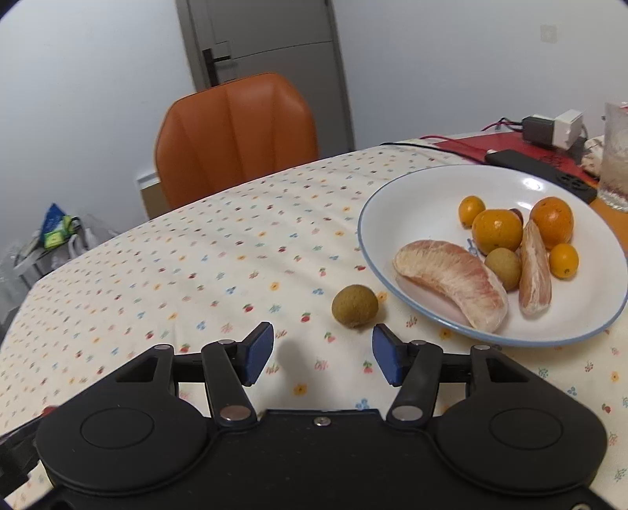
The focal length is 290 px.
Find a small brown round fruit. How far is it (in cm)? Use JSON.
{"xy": [354, 306], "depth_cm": 16.9}
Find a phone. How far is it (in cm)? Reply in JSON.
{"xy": [538, 169], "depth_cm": 30.1}
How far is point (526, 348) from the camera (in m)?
0.136
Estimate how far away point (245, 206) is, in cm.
34.8
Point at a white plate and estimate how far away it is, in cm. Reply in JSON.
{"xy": [393, 204], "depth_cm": 23.2}
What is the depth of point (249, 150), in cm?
83.1
